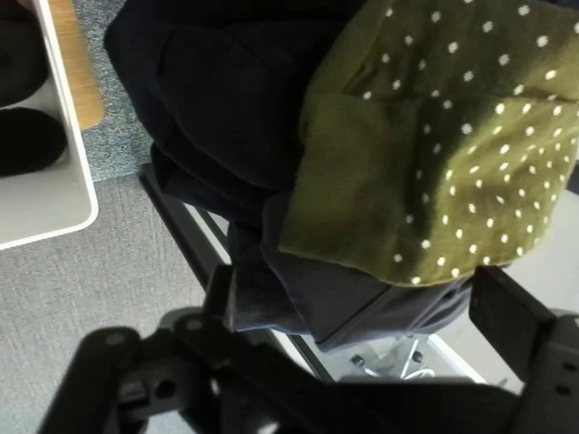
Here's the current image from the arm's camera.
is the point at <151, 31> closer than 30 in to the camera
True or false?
true

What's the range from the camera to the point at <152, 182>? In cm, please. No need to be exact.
137 cm

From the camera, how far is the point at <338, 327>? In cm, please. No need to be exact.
29 cm

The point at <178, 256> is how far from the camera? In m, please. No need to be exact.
1.71 m

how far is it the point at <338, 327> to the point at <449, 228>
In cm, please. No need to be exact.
12 cm

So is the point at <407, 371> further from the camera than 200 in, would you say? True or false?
false

